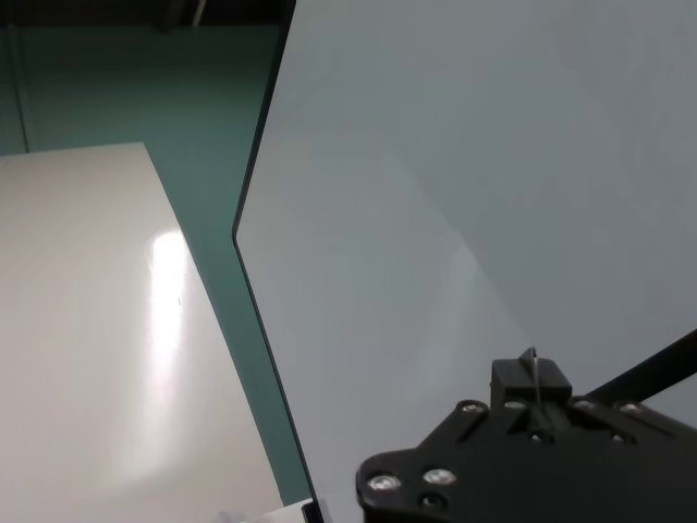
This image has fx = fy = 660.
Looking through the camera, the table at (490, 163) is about 0.397 m away.
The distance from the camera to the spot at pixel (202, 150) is 2.329 m.
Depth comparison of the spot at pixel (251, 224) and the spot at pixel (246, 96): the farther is the spot at pixel (246, 96).
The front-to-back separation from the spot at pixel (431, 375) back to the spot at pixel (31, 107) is 1.696 m.
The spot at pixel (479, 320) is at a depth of 0.433 m.
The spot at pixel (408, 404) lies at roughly 0.548 m from the camera.
